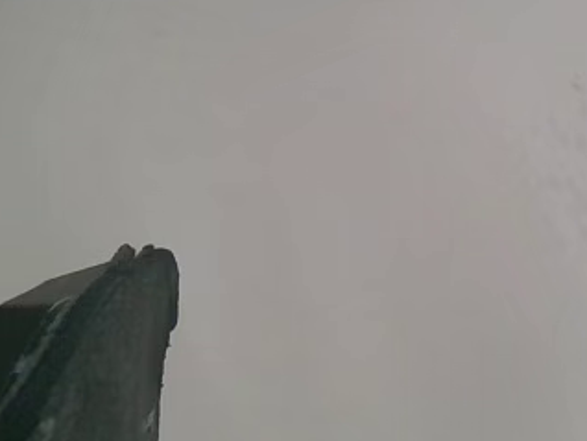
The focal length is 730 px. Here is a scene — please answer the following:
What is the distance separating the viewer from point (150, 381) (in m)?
0.093

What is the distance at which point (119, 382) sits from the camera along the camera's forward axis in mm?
80

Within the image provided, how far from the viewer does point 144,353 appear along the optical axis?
0.091 m

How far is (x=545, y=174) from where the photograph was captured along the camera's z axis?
0.815 feet

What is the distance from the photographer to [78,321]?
0.238ft

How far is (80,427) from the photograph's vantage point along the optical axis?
0.226 feet

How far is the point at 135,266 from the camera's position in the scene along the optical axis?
0.089m
